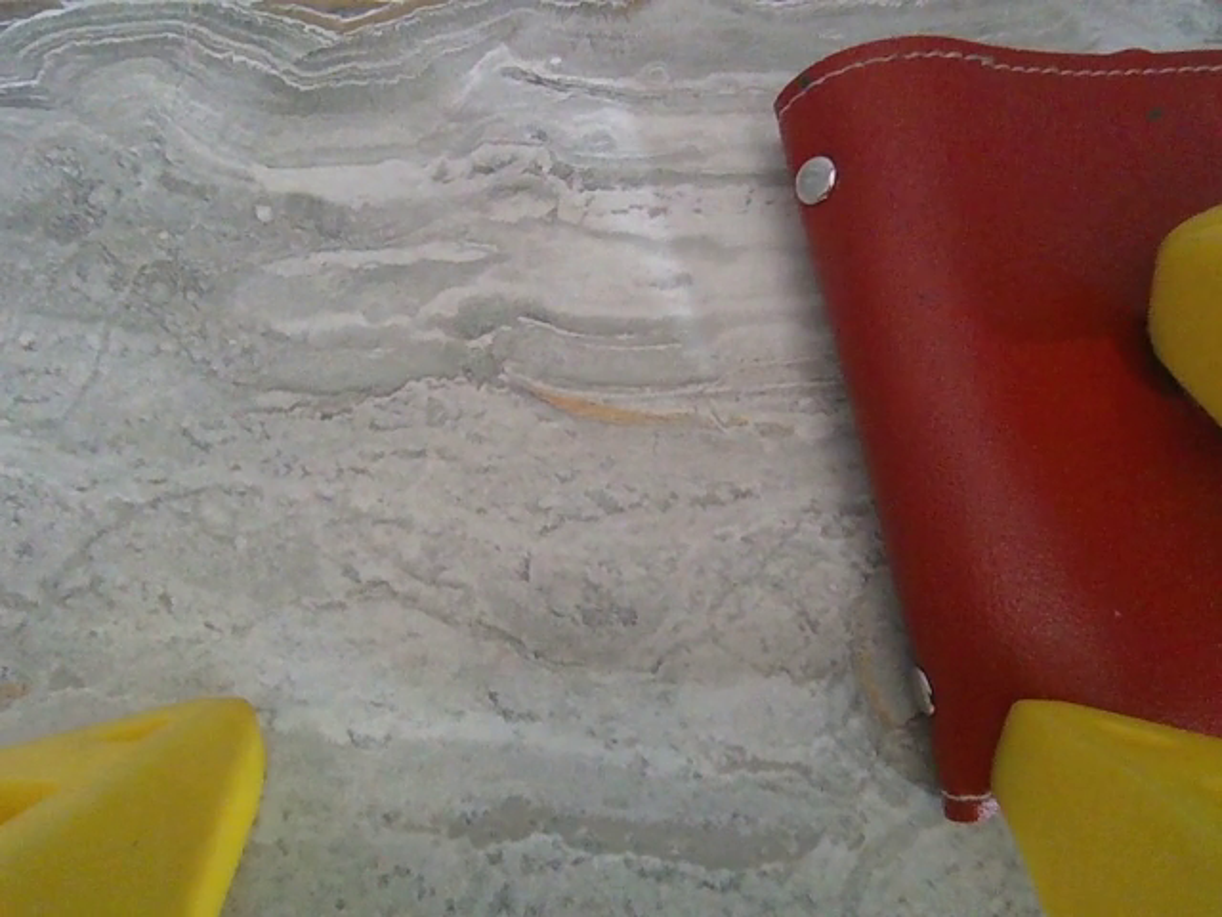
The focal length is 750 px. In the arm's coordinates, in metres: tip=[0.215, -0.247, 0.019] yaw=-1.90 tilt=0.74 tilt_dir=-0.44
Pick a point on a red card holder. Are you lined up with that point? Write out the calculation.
Red card holder: at (995, 218)
Where the gripper would land if it went straight down: (626, 738)
Offset right in the image ≈ 0.053 m
Offset up in the image ≈ 0.071 m
Image right, in the arm's axes = (cos(yaw), sin(yaw)) = (cos(-1.90), sin(-1.90)) = (-0.323, -0.946)
Image up, in the arm's axes = (-sin(yaw), cos(yaw)) = (0.946, -0.323)
Move = offset right × image right + offset up × image up = 0.053 × (-0.323, -0.946) + 0.071 × (0.946, -0.323) = (0.050, -0.073) m
Target = tip + move = (0.215, -0.247) + (0.050, -0.073) = (0.265, -0.320) m
Distance to move = √(0.050² + (-0.073)²) = 0.088 m
Lined up (within 0.02 m)? 0.088 ≥ 0.02, so no
